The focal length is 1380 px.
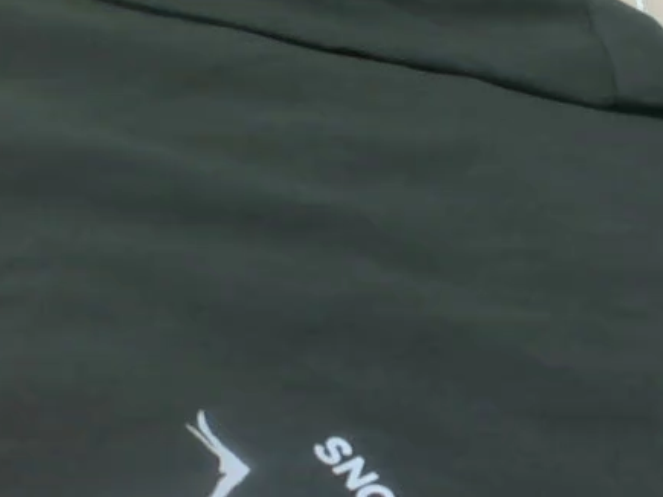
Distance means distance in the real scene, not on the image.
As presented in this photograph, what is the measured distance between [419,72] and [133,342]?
0.17m

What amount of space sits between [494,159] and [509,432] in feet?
0.41

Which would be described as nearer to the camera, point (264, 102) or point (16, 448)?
point (16, 448)

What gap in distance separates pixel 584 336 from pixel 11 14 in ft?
0.73

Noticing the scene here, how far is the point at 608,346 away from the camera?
0.36 meters

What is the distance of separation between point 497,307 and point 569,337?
0.02 m

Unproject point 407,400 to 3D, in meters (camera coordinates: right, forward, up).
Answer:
(0.019, 0.341, -0.037)

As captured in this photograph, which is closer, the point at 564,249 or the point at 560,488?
the point at 560,488

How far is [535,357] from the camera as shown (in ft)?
1.17

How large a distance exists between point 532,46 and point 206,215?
15.7 centimetres

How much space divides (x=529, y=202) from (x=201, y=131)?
10.2cm

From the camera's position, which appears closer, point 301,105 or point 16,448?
point 16,448

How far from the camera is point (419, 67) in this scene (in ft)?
1.57

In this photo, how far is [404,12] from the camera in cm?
50.3

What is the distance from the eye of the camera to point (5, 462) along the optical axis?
314mm

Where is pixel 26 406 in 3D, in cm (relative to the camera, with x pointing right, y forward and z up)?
(-6.9, 32.9, -3.6)

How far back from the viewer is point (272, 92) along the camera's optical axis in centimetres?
45.1

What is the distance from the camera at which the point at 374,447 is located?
327 millimetres

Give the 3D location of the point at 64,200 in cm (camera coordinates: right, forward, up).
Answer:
(-7.2, 39.3, 1.3)

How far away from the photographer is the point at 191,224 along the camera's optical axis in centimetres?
38.9

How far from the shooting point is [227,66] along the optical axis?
0.46 meters
